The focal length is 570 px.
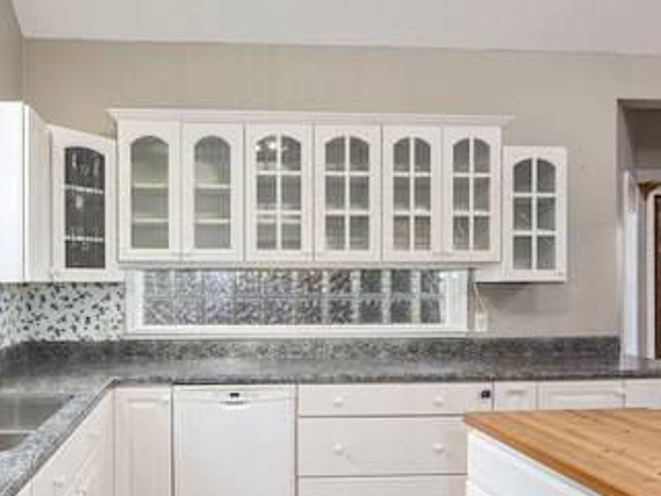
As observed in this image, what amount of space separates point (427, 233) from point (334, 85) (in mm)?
1039

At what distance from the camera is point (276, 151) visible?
308cm

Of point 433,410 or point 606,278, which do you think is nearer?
point 433,410

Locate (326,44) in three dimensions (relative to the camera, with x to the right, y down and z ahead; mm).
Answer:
(-54, -1187, 3463)

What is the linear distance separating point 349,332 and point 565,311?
51.9 inches

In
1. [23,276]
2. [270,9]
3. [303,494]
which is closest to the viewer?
[23,276]

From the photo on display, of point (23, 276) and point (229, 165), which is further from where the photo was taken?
point (229, 165)

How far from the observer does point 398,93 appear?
11.7 ft

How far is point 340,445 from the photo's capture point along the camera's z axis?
279 cm

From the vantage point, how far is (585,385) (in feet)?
10.1

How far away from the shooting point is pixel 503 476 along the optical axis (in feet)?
5.65

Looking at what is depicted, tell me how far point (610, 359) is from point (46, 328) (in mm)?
3240

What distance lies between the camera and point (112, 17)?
122 inches

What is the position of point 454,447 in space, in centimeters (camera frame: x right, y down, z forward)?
(58, 98, 291)

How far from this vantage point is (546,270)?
134 inches

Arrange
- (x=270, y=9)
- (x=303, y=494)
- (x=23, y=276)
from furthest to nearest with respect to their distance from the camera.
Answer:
(x=270, y=9), (x=303, y=494), (x=23, y=276)

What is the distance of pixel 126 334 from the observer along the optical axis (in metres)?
3.15

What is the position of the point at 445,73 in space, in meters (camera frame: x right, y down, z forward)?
(0.65, -1.04, 3.65)

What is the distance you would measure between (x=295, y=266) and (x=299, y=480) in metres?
1.09

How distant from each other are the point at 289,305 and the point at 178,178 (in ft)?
3.39

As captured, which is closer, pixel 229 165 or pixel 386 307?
pixel 229 165

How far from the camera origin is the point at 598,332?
3.77 metres

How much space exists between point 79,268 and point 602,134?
3171mm
